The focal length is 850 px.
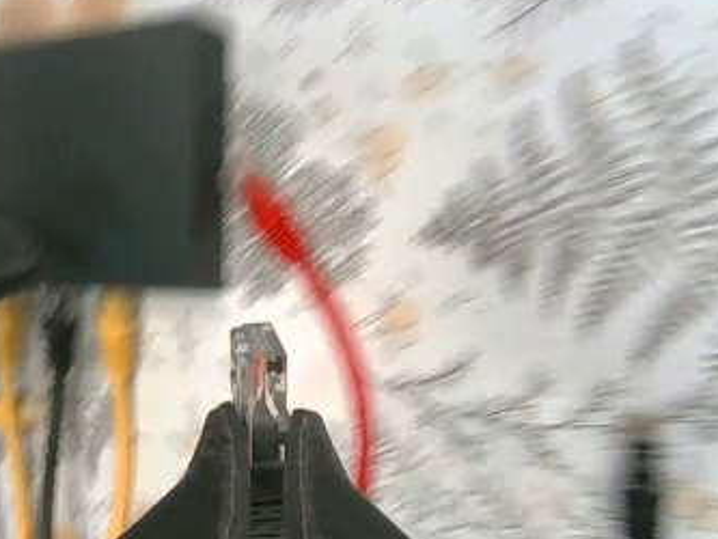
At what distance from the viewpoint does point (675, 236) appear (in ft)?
0.86

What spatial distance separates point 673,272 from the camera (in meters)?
0.26

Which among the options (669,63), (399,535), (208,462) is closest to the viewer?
(399,535)

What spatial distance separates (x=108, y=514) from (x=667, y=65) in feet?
0.87

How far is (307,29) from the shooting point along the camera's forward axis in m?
0.31

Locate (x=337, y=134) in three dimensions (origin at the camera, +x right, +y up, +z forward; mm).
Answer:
(-8, 48, 306)

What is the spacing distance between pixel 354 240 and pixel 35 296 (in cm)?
14.6

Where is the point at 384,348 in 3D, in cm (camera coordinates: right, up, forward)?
(0.9, -2.8, 29.6)

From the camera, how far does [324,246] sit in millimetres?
306

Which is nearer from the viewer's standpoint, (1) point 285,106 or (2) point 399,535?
(2) point 399,535

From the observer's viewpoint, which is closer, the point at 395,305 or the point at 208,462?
the point at 208,462

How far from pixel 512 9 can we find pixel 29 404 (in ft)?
0.82

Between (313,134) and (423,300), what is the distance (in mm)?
73

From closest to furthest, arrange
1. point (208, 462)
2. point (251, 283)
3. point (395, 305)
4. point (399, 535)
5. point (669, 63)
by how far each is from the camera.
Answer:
point (399, 535) → point (208, 462) → point (669, 63) → point (395, 305) → point (251, 283)

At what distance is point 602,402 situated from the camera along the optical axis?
0.881 ft

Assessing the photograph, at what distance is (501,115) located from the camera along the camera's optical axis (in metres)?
0.28

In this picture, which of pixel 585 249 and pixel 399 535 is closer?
pixel 399 535

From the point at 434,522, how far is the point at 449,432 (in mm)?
32

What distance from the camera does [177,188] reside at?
0.30 meters

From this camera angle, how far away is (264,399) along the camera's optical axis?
0.14 metres

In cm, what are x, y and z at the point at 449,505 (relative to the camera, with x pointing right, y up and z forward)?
(3.0, -8.0, 28.6)

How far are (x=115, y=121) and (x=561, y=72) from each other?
0.518ft

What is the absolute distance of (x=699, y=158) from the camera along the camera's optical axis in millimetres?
261
